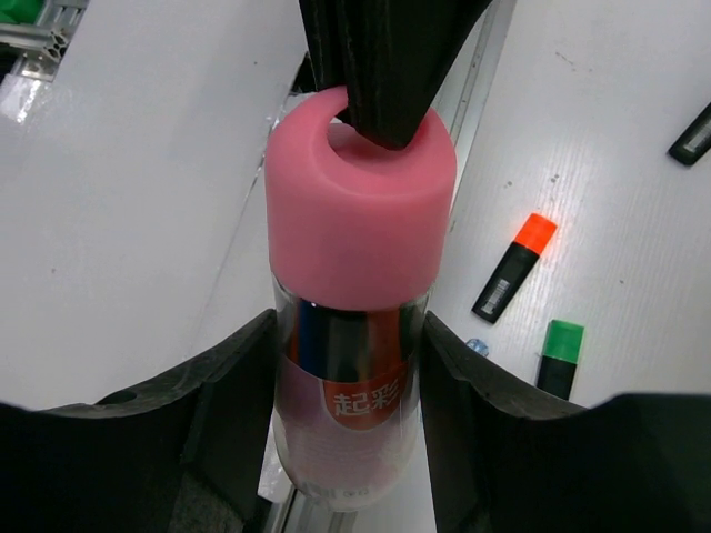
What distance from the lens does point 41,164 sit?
55.8 cm

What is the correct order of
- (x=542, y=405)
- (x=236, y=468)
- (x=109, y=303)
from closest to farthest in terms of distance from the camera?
(x=542, y=405) → (x=236, y=468) → (x=109, y=303)

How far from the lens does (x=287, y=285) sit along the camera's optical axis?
0.10 metres

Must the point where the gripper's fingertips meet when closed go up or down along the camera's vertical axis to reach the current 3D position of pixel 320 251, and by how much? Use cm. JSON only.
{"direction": "up", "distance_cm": 2.2}

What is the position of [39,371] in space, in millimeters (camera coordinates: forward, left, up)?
(490, 371, -123)

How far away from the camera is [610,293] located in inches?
14.65

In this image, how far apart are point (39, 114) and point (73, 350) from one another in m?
0.33

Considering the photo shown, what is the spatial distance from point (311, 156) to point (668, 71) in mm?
462

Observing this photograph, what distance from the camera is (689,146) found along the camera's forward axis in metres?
0.37

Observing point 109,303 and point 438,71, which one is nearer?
point 438,71

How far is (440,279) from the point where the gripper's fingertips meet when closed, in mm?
272

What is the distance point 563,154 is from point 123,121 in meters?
0.51

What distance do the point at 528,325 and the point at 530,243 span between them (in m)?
0.07

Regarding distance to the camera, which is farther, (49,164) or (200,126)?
(49,164)

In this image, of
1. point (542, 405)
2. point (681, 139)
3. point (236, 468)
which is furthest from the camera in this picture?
point (681, 139)

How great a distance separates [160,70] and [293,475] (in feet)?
1.85

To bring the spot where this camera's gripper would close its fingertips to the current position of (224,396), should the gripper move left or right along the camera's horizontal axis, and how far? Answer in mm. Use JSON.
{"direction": "left", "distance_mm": 22}

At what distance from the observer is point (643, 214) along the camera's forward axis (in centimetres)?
38.0

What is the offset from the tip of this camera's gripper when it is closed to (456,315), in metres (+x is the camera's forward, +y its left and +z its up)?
(0.250, -0.089, -0.029)

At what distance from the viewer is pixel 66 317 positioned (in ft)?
1.64

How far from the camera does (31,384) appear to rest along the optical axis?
48.8 centimetres

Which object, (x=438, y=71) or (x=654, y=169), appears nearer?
(x=438, y=71)

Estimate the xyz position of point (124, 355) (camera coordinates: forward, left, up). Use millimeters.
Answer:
(469, 261, -100)

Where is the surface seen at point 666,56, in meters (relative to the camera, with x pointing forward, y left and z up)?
(0.407, -0.284, 0.196)

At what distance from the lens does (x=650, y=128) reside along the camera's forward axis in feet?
1.30

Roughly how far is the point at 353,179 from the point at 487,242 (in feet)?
1.13

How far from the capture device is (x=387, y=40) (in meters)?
0.07
